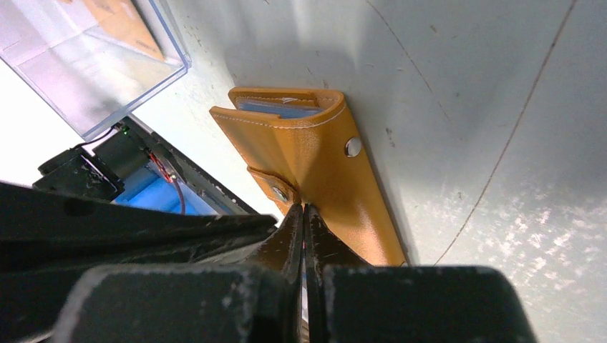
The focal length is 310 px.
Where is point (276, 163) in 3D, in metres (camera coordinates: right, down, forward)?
(-0.012, -0.004, 0.127)

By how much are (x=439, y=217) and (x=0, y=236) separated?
0.134m

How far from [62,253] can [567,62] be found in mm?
137

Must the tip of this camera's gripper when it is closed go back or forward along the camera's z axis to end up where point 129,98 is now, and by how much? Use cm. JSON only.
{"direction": "forward", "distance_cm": 1.9}

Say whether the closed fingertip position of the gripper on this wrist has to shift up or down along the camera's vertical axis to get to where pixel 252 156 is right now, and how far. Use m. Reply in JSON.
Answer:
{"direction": "up", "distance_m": 0.025}

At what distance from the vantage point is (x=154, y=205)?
0.640 meters

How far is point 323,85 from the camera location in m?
0.101

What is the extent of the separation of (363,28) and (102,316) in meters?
0.075

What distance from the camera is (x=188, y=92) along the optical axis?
0.648 feet

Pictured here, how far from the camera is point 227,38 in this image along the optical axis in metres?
0.120

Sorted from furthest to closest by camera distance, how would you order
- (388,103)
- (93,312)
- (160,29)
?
(160,29), (388,103), (93,312)

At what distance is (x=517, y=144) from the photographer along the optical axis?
6.8 cm

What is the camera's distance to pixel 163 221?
0.120 meters

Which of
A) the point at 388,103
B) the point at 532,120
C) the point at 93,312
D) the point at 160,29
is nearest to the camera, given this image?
the point at 93,312

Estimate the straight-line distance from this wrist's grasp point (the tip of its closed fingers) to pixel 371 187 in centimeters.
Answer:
4.6

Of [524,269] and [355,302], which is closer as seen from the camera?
[355,302]

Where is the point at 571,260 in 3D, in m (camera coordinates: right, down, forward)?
(0.070, 0.023, 0.080)

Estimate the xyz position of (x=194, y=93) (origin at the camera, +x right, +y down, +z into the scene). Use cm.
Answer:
(-6.9, -5.0, 19.1)

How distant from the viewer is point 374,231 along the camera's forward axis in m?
0.124

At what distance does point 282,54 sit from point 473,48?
6.2cm

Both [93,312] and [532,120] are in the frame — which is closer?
[93,312]

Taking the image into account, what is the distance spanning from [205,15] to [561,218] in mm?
132

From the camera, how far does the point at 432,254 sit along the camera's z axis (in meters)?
0.127

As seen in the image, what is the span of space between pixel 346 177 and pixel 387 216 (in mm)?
31

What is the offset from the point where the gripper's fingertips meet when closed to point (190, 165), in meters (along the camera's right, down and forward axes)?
(-0.140, -0.026, 0.222)

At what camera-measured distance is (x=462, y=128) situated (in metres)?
0.075

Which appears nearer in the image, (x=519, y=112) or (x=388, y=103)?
(x=519, y=112)
